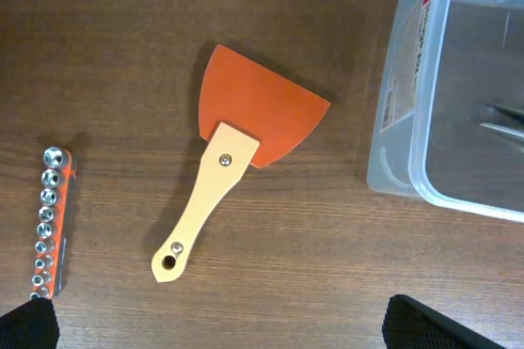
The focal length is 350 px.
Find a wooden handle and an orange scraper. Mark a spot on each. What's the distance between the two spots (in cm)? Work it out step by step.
Wooden handle: pixel (233, 147), depth: about 26.1 cm
Orange scraper: pixel (260, 112), depth: about 26.4 cm
Difference in the image plane: about 3.4 cm
Depth difference = 26.4 - 26.1 = 0.3 cm
Straight-line distance = sqrt(difference in the image plane^2 + depth difference^2) = sqrt(3.4^2 + 0.3^2) = 3.4 cm
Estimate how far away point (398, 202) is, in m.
0.270
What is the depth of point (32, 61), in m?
0.288
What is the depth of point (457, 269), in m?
0.266
